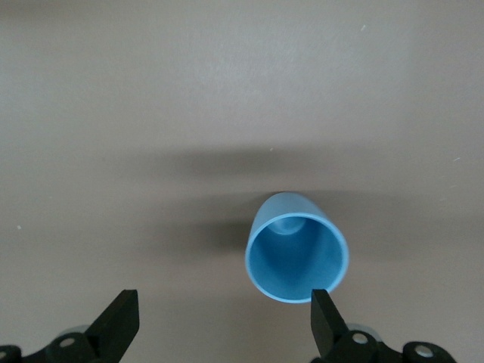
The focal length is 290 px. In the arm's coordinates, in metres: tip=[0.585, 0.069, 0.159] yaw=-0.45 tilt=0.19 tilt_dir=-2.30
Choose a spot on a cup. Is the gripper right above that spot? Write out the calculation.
Cup: at (297, 257)
Spot straight below the gripper: (243, 200)
Gap right in the image ≈ 0.059 m
Gap up in the image ≈ -0.053 m
Image right, in the arm's axes = (cos(yaw), sin(yaw)) = (cos(-0.45), sin(-0.45)) = (0.900, -0.435)
Image up, in the arm's axes = (-sin(yaw), cos(yaw)) = (0.435, 0.900)
Move = gap right × image right + gap up × image up = 0.059 × (0.900, -0.435) + (-0.053) × (0.435, 0.900) = (0.030, -0.073) m
New position = tip + move = (0.585, 0.069) + (0.030, -0.073) = (0.615, -0.004) m
Distance to move = √(0.030² + (-0.073)²) = 0.079 m
Lined up (within 0.02 m)? 0.079 ≥ 0.02, so no
